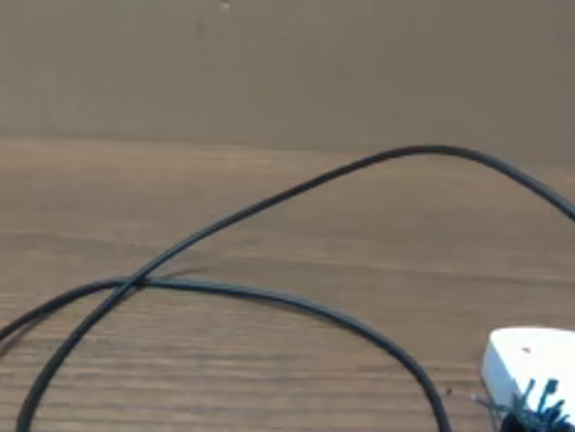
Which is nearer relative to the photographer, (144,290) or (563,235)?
(144,290)

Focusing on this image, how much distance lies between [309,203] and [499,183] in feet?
0.481

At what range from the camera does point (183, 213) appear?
21.03 inches

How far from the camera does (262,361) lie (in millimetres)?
410

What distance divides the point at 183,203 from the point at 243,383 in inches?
7.15

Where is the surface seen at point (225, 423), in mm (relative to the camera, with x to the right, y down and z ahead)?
(-29, 92, 368)

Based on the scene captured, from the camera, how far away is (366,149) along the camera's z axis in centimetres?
65.5

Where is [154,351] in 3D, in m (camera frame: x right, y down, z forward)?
(-0.067, 0.068, 0.404)

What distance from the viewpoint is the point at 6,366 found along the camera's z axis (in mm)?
378

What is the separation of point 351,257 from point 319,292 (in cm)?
4.6

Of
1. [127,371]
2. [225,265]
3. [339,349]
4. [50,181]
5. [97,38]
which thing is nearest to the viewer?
[127,371]

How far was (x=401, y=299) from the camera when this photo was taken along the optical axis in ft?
1.551

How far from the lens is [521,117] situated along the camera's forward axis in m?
0.654

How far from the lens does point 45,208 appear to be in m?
0.517

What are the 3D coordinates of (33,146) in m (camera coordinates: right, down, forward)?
(-0.197, -0.053, 0.601)

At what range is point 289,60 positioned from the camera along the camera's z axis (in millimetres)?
616

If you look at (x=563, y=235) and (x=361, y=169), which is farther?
(x=361, y=169)

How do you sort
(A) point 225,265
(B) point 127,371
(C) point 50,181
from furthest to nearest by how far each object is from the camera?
(C) point 50,181
(A) point 225,265
(B) point 127,371

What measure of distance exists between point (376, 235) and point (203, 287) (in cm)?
13.0

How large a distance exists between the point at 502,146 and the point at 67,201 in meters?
0.338

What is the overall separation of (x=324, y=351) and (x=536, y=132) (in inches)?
12.56

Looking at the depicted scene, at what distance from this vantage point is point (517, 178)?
0.620 metres

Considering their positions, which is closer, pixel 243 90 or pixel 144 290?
pixel 144 290
